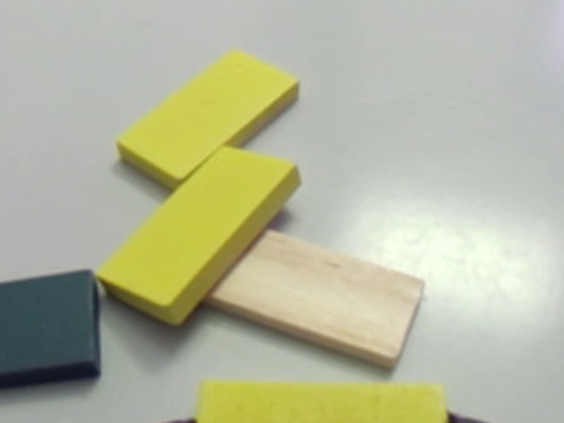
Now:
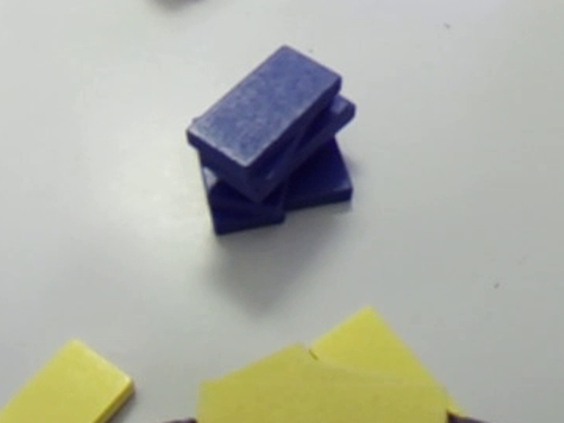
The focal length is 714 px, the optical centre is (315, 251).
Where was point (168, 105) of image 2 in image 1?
out of view
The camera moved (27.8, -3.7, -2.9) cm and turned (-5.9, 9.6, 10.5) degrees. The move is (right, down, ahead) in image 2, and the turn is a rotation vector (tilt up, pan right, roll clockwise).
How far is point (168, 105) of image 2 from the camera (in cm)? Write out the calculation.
Match in image 1: out of view, so can't triangulate
Estimated depth ≈ 23.0 cm
